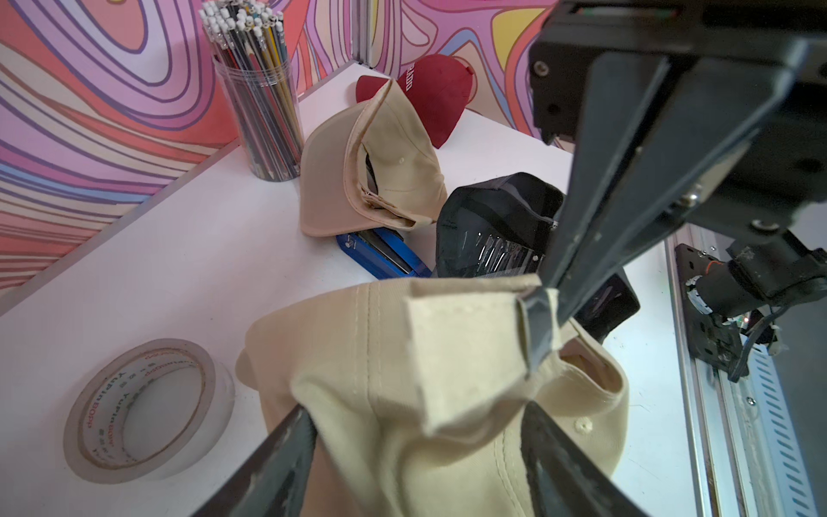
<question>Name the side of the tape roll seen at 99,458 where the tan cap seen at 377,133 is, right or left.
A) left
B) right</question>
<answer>B</answer>
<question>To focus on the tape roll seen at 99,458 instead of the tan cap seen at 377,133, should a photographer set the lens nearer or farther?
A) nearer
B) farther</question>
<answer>A</answer>
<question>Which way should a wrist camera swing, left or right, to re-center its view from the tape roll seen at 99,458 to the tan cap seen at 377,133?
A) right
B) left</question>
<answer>A</answer>
